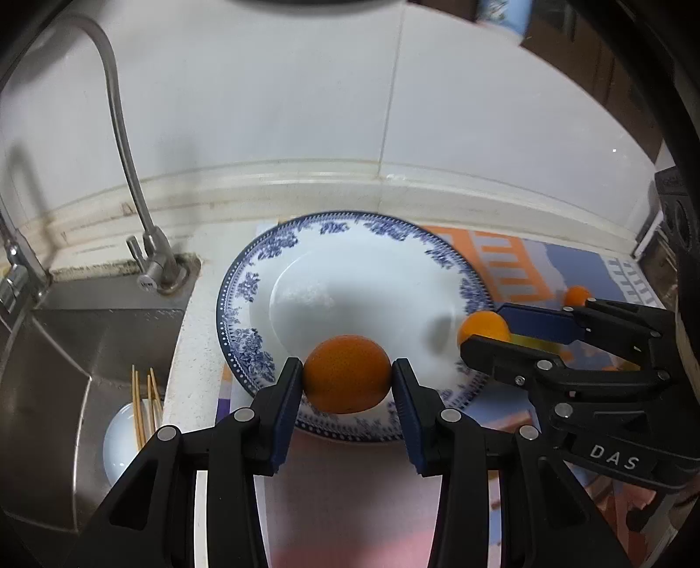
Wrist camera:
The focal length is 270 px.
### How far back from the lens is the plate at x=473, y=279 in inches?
About 8.8 inches.

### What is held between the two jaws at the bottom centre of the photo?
An orange, round fruit

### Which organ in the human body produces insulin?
The pancreas

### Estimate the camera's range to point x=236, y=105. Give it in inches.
About 7.6 inches.

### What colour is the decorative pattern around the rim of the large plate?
Blue

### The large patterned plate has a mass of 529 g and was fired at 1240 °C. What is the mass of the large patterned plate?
529 g

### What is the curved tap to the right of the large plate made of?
The curved tap is to the left of the large plate, not the right, and it appears to be metal.

